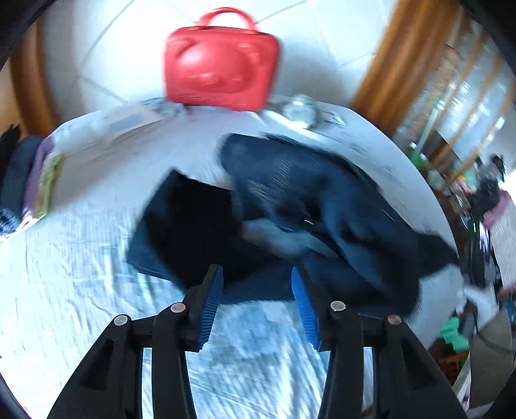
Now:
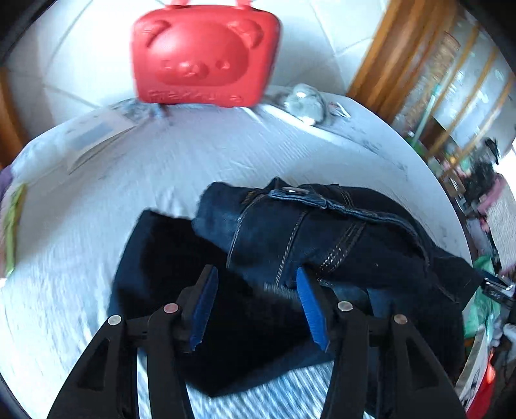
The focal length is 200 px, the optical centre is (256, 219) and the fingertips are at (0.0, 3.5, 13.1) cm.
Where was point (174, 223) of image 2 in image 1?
[192, 182]
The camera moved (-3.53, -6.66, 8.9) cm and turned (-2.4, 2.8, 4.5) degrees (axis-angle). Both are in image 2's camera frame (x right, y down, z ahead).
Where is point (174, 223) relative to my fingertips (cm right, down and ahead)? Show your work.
Match in image 1: (192, 182)
Lens distortion: small
Without the rotation = (192, 182) rotated by (2.4, -2.8, -4.5) degrees = (177, 178)
Parallax in y = 178 - 223 = -45 px
Pixels from centre = 178 - 219 = -41 px
Depth = (focal length · move down - pixels from centre · move ahead) / parallax = (200 · (-6.66) - (-41) · 8.9) / (-45) = (-1332 - (-364.9)) / (-45) = -967.1 / (-45) = 21.5 cm
Right of the camera ≈ -9.3 cm
Down from the camera ≈ 0.4 cm
From the fingertips = (right, down, depth) - fingertips = (-9.3, 0.4, 21.5) - (0.0, 3.5, 13.1) = (-9.3, -3.1, 8.4) cm
Is that point where the fingertips would close? no
